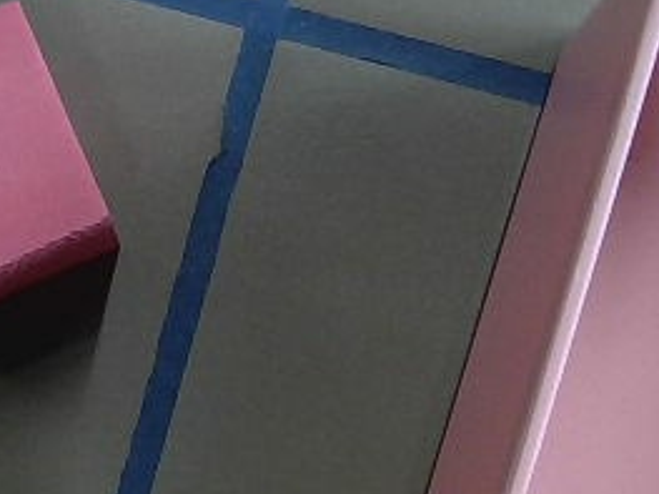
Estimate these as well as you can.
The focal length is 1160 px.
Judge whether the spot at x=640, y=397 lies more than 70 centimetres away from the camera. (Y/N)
N.
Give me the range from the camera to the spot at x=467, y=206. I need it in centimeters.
36.2 centimetres.
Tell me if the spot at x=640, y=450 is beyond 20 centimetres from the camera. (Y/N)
Y.
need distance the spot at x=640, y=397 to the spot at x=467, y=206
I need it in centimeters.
7.6 centimetres.
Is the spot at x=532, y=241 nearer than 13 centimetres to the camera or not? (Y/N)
N.
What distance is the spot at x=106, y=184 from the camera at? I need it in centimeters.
34.9 centimetres.
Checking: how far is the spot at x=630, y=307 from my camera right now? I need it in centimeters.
36.3 centimetres.
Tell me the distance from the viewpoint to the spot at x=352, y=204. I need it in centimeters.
35.7 centimetres.
